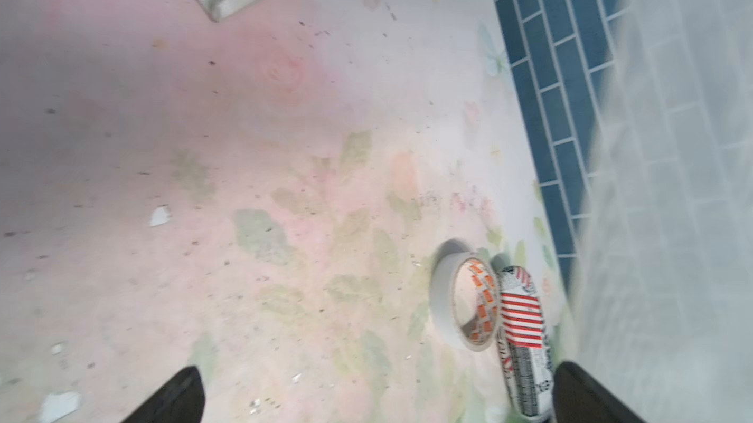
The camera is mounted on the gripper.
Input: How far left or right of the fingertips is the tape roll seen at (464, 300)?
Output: 9.6 centimeters to the right to line up with the tape roll seen at (464, 300).
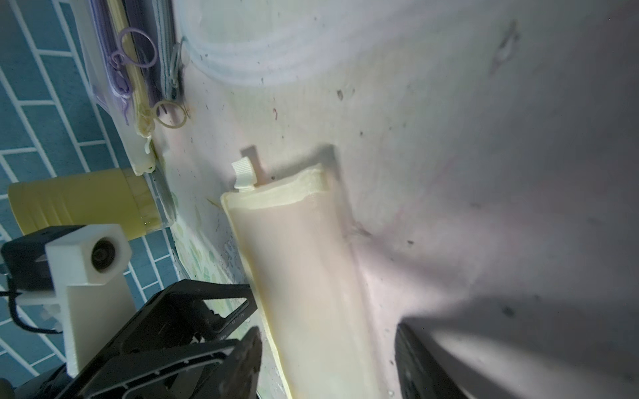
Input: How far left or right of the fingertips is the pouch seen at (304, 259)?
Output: 1.0 centimeters to the left to line up with the pouch seen at (304, 259).
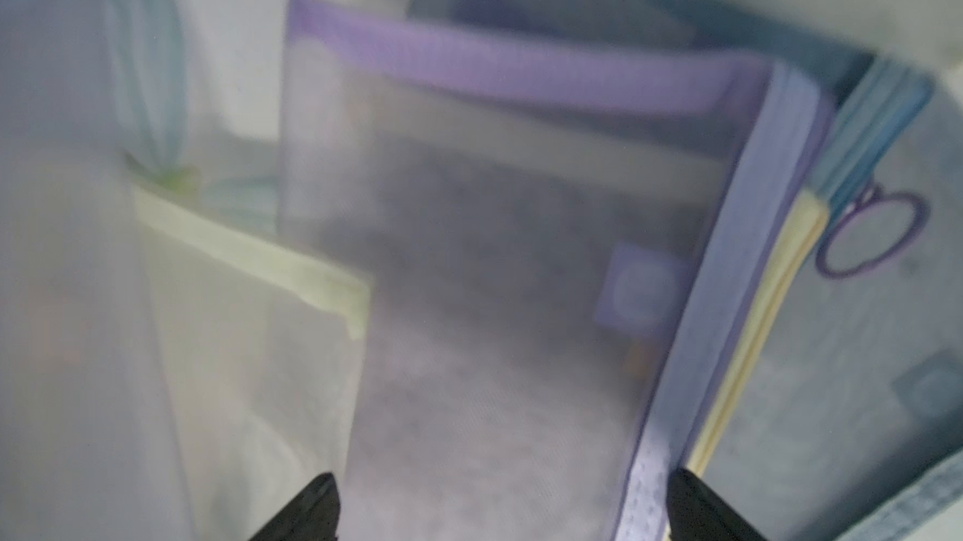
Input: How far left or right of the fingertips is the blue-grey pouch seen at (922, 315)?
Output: 12.7 centimeters to the right to line up with the blue-grey pouch seen at (922, 315).
